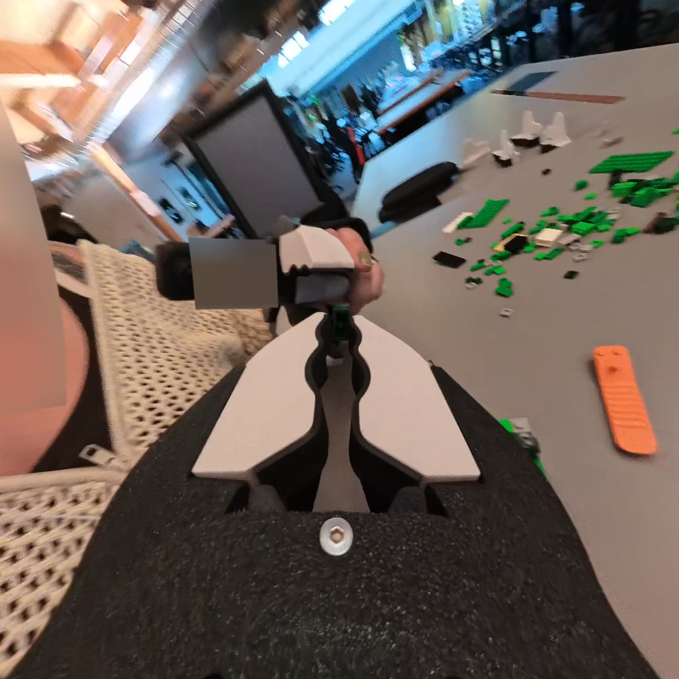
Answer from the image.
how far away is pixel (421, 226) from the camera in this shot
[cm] 51.6 cm
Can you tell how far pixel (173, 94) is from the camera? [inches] 169.2 in
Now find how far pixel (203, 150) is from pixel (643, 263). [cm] 84.4 cm
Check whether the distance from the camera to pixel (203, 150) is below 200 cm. Yep
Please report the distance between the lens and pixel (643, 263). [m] 0.235 m
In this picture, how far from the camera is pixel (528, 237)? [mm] 333 mm
